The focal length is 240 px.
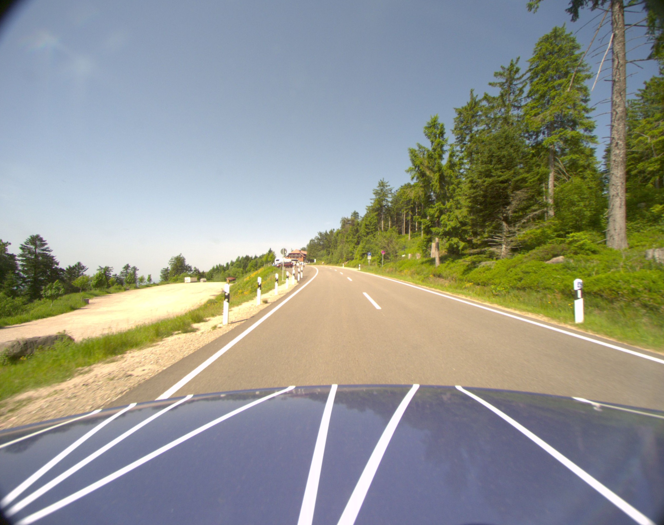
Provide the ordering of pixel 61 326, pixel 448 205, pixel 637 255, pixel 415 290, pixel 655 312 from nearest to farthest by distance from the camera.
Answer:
pixel 655 312 < pixel 637 255 < pixel 415 290 < pixel 448 205 < pixel 61 326

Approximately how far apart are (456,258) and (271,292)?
45.0 ft

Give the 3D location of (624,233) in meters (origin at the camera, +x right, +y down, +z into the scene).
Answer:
(12.18, -1.21, 9.86)

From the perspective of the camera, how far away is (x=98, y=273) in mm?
60225

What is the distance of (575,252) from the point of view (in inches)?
357

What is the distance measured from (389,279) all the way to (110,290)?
7587 cm

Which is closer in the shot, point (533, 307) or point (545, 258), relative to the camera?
point (533, 307)

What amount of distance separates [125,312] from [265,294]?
3133cm

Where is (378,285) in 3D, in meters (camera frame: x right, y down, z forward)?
(3.25, 1.58, 16.51)

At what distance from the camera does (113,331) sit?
19.7 meters

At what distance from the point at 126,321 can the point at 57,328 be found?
501 cm

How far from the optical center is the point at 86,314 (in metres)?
31.2

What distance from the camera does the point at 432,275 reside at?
61.6 ft

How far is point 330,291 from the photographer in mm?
13697

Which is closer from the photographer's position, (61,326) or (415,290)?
(415,290)

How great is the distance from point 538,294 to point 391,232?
29.4 meters

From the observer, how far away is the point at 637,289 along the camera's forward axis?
6105 mm

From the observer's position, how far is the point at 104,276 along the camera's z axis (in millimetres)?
60623

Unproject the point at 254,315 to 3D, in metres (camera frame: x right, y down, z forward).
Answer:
(-2.57, 1.77, 8.08)

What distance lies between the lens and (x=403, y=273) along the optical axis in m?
25.9

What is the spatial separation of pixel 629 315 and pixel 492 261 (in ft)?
25.5

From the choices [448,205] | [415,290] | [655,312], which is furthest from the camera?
[448,205]
